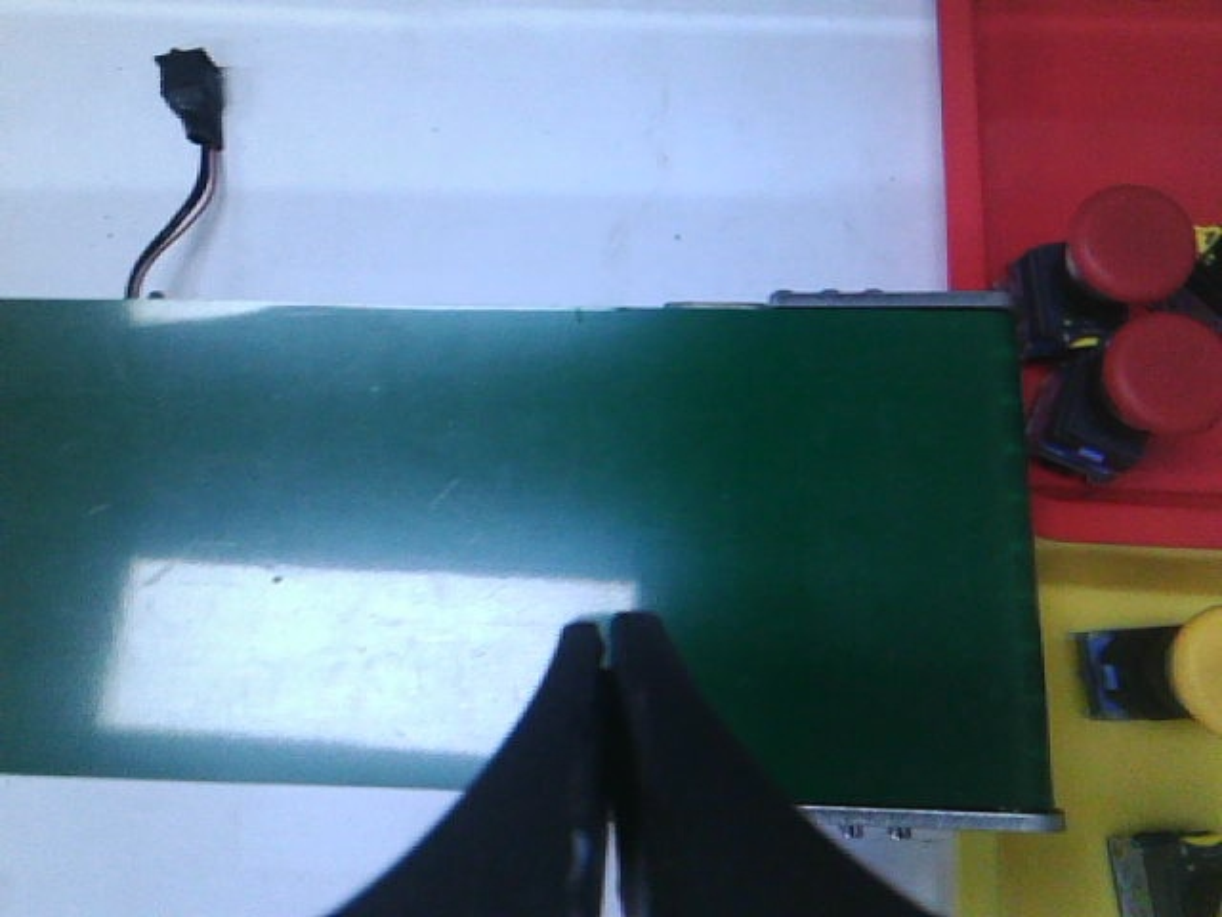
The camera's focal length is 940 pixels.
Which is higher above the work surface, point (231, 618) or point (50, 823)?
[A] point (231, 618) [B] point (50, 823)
A

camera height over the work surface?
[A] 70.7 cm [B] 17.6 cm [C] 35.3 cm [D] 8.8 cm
C

